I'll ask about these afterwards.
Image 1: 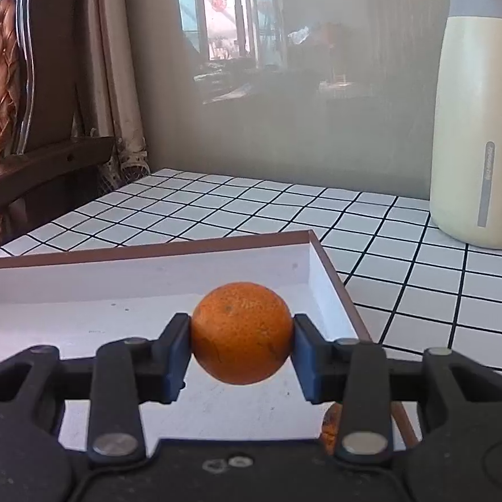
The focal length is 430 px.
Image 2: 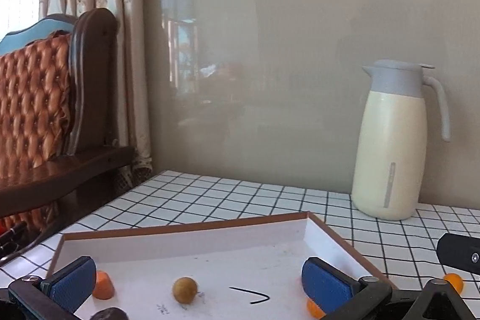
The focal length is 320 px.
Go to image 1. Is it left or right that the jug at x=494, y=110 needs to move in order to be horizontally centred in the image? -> left
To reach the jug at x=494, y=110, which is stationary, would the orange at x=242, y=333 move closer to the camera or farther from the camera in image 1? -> farther
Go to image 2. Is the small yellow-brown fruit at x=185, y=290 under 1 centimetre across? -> no
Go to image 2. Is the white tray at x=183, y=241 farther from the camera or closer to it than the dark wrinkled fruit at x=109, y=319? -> farther
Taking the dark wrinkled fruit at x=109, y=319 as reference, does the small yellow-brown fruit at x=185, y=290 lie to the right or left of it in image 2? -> right
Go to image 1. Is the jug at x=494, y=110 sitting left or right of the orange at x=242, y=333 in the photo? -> right
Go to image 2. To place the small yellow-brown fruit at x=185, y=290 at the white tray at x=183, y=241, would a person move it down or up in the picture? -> up
